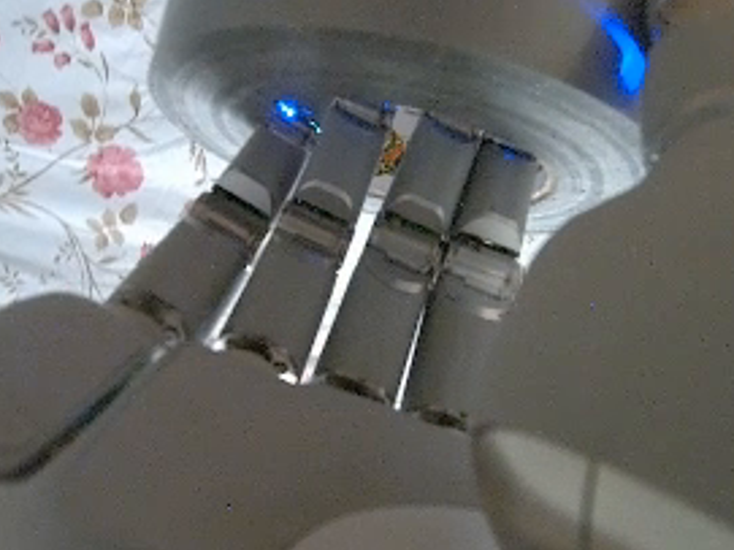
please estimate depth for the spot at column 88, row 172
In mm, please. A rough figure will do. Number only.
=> 672
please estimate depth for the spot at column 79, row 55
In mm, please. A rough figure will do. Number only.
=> 614
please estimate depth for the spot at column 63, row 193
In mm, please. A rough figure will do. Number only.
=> 682
